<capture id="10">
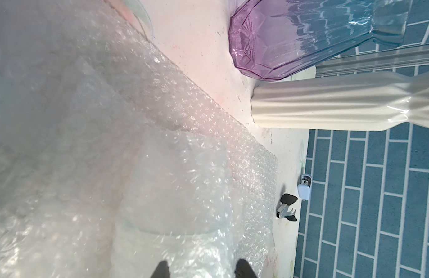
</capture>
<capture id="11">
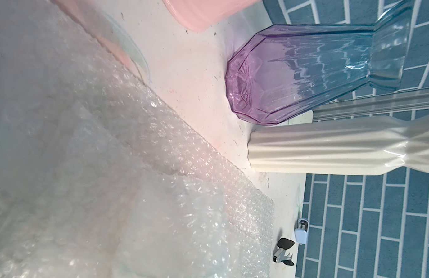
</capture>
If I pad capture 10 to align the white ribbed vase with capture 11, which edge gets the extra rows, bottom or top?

top

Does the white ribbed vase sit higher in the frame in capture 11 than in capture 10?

no

